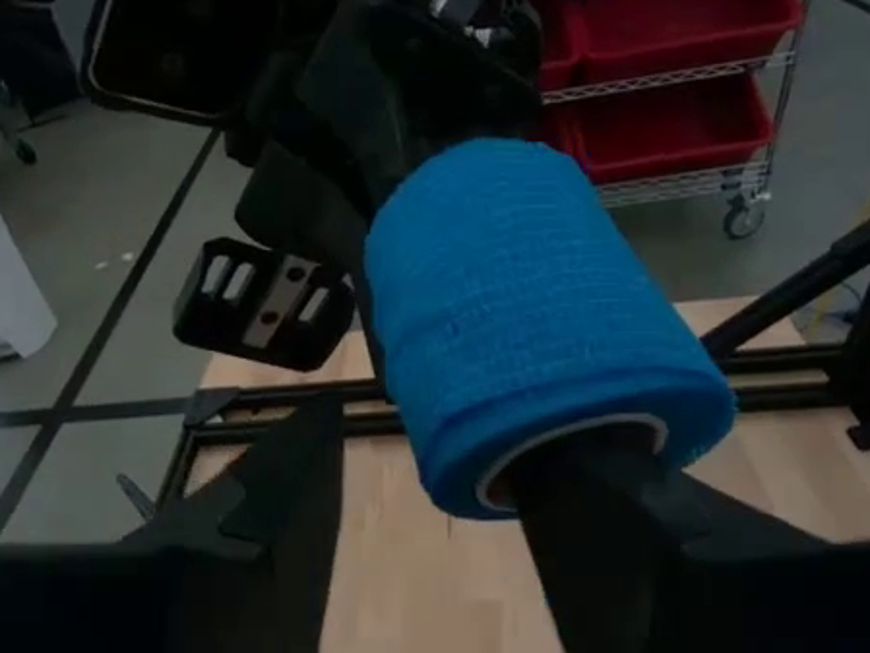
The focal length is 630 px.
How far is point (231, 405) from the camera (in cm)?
77.4
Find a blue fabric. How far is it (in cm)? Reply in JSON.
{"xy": [535, 336], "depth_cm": 8.1}
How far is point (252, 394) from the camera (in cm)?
78.3
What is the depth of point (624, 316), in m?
0.082
